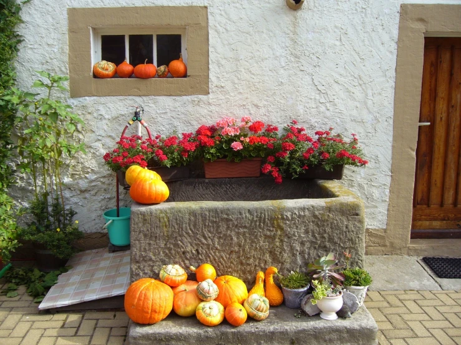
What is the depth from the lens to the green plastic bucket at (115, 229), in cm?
382.0
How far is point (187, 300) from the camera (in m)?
2.910
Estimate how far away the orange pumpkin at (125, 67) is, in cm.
402.0
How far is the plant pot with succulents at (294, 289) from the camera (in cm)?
299.4
